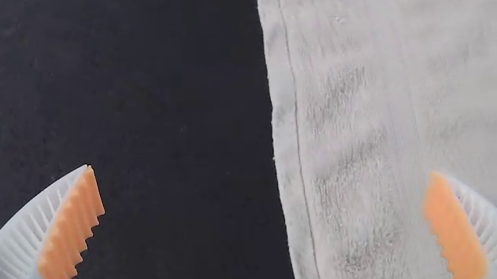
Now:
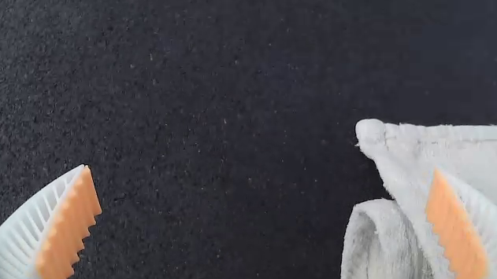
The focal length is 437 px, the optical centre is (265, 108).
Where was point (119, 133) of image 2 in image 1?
[109, 148]
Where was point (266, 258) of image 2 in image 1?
[226, 242]
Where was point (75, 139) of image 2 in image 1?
[76, 156]
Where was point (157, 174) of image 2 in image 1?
[138, 178]
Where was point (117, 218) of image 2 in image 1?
[111, 215]
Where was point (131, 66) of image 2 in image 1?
[116, 93]
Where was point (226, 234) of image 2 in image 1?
[193, 223]
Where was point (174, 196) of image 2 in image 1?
[152, 195]
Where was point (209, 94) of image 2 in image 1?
[177, 110]
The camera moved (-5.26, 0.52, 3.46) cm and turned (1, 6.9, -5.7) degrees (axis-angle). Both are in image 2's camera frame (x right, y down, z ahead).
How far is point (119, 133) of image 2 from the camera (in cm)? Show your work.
In image 1: (109, 148)
Lens distortion: too large to triangulate
Depth by eye: about 18.5 cm
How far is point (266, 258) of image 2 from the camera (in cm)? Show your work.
In image 1: (226, 242)
Lens distortion: too large to triangulate
Depth by eye: about 17.3 cm
